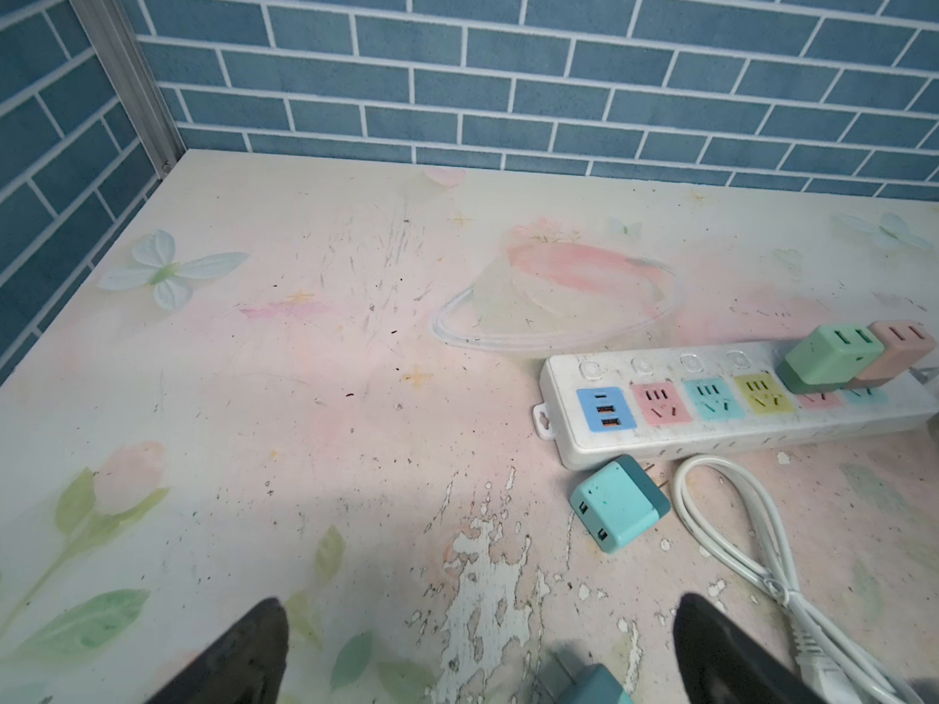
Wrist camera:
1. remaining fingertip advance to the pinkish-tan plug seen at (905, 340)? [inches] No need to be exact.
around 8 in
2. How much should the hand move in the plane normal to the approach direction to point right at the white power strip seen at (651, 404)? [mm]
122 mm to the right; 55 mm down
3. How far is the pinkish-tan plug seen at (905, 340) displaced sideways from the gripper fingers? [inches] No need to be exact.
12 in to the right
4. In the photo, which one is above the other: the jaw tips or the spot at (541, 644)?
the jaw tips
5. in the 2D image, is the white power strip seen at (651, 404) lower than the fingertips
no
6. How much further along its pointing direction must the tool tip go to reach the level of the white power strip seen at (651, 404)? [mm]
around 178 mm
